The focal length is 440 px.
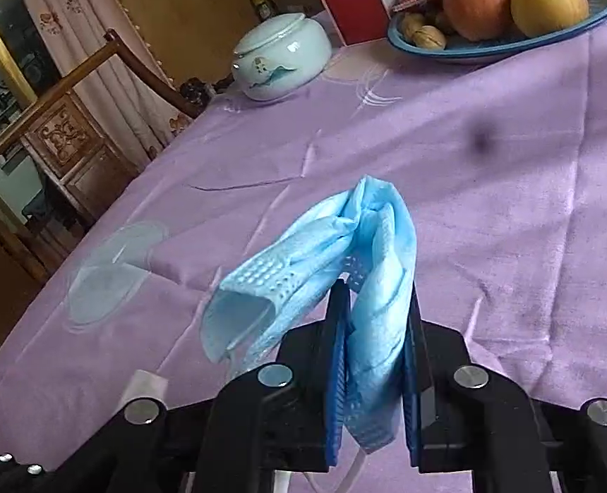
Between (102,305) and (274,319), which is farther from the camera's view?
(102,305)

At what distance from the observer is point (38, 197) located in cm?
382.9

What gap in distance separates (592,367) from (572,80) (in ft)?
0.819

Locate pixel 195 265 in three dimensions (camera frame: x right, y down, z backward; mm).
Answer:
(-94, 18, -371)

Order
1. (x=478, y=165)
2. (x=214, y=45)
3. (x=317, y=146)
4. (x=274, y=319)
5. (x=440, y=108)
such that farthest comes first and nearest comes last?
(x=214, y=45) > (x=317, y=146) > (x=440, y=108) > (x=478, y=165) > (x=274, y=319)

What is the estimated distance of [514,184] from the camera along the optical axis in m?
0.249

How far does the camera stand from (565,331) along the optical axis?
17.5 centimetres

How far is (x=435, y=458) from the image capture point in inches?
2.66

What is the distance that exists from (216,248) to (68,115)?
78.6 cm

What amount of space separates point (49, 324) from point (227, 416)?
0.463m

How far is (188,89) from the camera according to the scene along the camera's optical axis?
194.2 centimetres

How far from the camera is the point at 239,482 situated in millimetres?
58

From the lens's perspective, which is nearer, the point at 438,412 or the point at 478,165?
the point at 438,412

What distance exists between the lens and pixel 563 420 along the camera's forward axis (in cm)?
6.6

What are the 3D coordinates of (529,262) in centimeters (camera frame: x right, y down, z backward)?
(12.0, 1.2, -21.1)

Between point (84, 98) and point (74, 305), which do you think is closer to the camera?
point (74, 305)

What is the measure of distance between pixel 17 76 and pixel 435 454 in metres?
4.209

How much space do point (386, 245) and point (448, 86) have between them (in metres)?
0.310

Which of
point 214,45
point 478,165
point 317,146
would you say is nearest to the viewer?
point 478,165

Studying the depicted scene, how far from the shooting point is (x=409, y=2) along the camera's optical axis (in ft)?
1.464

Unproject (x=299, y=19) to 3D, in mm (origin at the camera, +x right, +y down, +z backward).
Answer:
(-13, -295, -515)

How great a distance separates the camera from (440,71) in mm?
396

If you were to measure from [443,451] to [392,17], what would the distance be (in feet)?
1.811
